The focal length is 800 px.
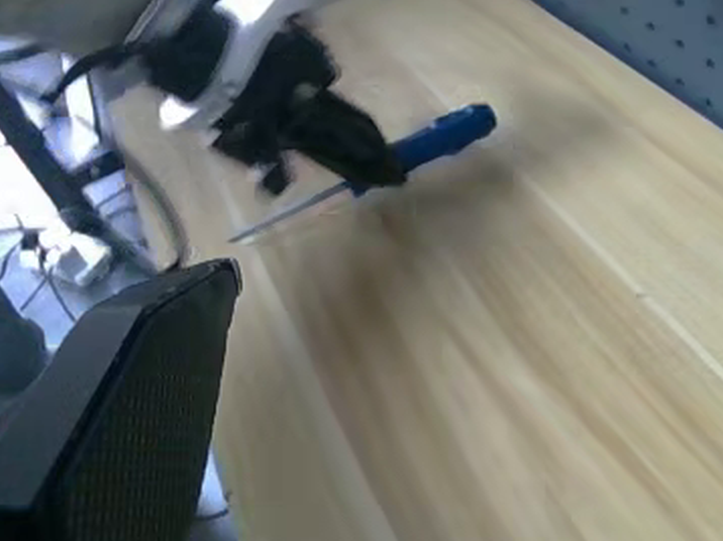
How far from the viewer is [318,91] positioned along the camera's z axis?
36.9cm

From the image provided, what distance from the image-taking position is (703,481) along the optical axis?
0.278m

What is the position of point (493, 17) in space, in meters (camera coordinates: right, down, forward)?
(0.092, -0.176, 0.537)

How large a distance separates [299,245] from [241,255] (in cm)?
3.3

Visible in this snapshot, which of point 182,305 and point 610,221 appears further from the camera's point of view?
point 610,221

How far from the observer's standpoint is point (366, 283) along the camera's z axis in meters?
0.394

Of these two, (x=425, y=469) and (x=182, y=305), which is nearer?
(x=182, y=305)

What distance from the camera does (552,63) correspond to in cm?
48.0

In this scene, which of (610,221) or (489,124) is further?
(489,124)

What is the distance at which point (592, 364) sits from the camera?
1.064ft

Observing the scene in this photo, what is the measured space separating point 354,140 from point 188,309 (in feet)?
0.976

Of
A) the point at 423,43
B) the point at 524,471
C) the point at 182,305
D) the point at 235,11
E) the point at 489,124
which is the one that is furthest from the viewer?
the point at 423,43

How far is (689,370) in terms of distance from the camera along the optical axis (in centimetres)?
30.9

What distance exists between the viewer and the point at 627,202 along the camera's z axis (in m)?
0.380

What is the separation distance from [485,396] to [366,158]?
130 millimetres

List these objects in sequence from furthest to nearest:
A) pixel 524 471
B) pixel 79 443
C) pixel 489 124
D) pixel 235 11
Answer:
1. pixel 489 124
2. pixel 235 11
3. pixel 524 471
4. pixel 79 443

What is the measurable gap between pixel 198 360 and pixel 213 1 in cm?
28.8

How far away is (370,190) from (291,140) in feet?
0.275

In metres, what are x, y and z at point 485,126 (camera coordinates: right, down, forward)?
(0.070, -0.081, 0.438)

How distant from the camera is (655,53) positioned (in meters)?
0.431

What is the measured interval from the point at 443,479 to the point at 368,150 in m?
0.160

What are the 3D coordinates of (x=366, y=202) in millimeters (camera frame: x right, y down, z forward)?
(3, -37, 438)

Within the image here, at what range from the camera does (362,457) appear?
12.95 inches
